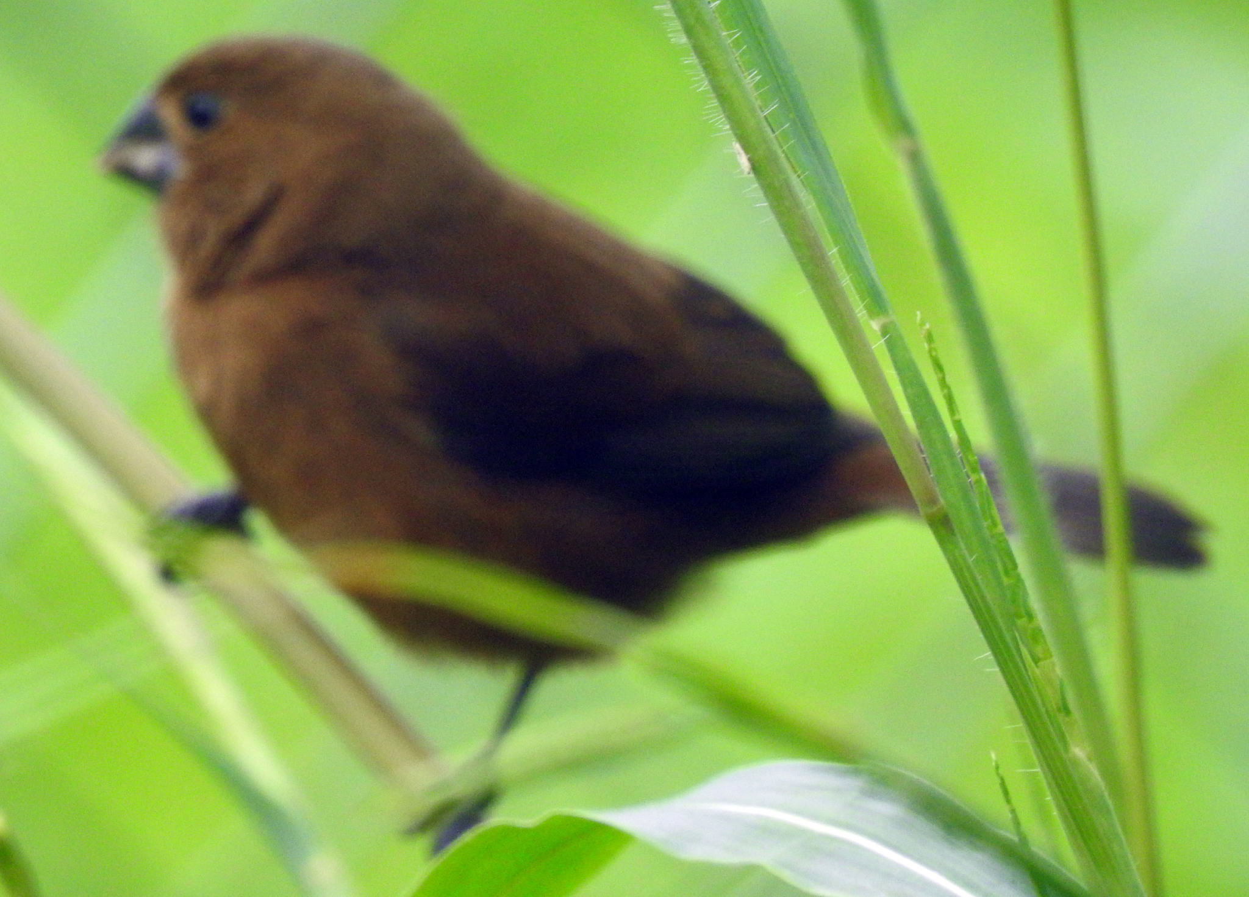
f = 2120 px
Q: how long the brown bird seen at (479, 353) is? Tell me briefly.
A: close to 11.8 cm
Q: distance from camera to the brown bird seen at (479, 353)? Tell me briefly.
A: Around 21.4 cm.
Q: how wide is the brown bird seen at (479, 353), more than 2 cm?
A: yes
